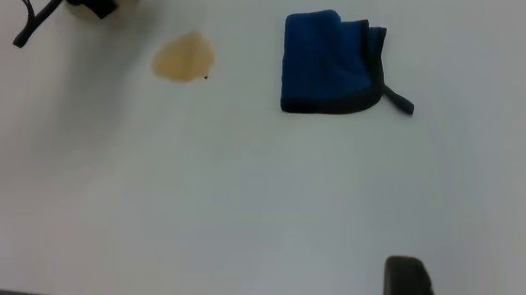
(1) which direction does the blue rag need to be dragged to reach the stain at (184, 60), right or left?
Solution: left
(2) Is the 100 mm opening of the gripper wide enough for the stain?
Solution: yes
